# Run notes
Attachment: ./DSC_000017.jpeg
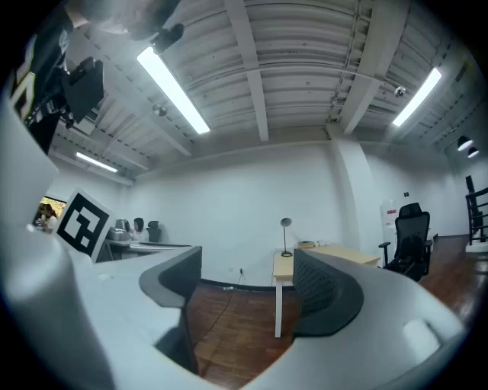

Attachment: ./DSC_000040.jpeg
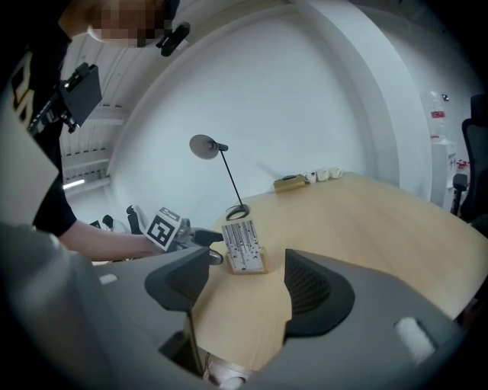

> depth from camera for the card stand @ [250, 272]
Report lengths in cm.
Approximately 26 cm.
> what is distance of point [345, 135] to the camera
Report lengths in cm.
Approximately 66 cm.
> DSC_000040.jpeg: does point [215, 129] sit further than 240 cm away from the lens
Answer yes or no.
No.
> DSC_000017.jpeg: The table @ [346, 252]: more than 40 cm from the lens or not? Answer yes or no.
Yes.
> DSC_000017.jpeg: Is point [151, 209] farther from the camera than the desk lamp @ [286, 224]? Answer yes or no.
Yes.
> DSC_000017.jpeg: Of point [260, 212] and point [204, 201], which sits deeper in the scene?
Point [204, 201].
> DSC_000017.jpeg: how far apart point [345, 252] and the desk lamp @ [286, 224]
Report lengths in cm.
Approximately 77 cm.
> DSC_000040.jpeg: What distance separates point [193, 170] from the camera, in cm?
Approximately 120 cm.
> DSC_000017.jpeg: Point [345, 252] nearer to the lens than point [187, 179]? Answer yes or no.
Yes.
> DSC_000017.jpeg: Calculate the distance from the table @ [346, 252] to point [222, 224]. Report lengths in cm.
Approximately 185 cm.
